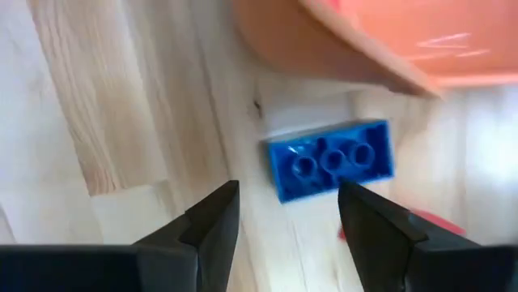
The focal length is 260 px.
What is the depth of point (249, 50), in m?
0.146
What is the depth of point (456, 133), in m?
0.171
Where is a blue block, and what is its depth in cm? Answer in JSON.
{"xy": [346, 153], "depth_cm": 15.6}
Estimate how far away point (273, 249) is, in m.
0.163
